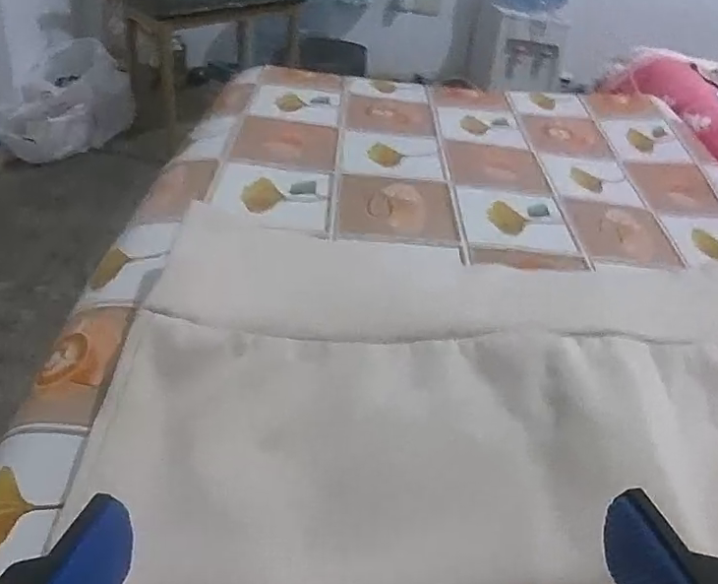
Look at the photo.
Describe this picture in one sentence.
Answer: A cream piece of fabric with a seamed band lies flat on a surface covered in a checked floral pattern, with two blue-and-black gripper fingers at the bottom corners and a cluttered room behind.
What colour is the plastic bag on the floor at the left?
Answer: Whitish and translucent.
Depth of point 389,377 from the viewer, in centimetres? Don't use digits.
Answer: twenty-nine centimetres
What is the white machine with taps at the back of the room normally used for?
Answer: It is normally used for dispensing drinking water.
